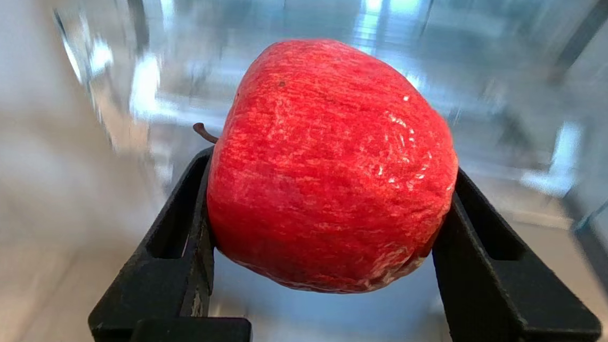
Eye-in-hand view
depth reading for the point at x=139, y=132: 57.9 cm
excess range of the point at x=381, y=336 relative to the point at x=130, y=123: 43.7 cm
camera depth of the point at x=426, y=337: 100.2 cm
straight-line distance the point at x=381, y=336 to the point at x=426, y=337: 12.7 cm
